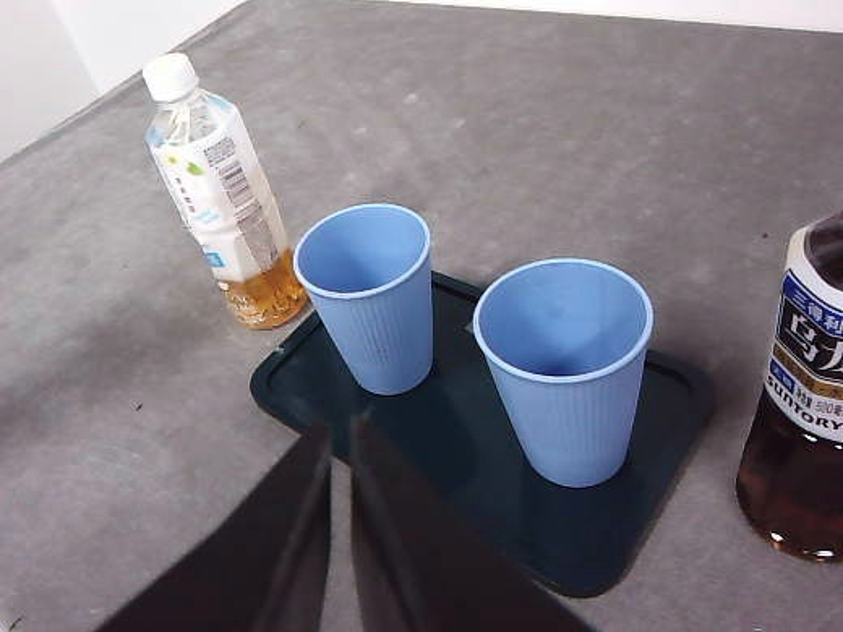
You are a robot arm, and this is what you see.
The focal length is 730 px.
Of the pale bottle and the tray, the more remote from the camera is the pale bottle.
